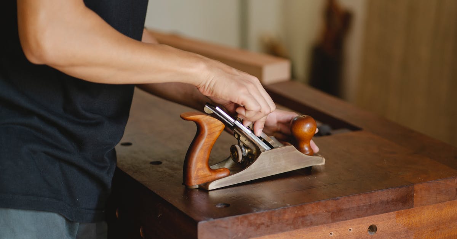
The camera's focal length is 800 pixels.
What distance is the wooden plane handle at x=201, y=150 from the camera at?
=> 1.24 meters
Range to the spot at pixel x=305, y=178?
=> 1.31 meters
Let me know the depth of the wooden board at x=234, y=57.
=> 2.12 meters
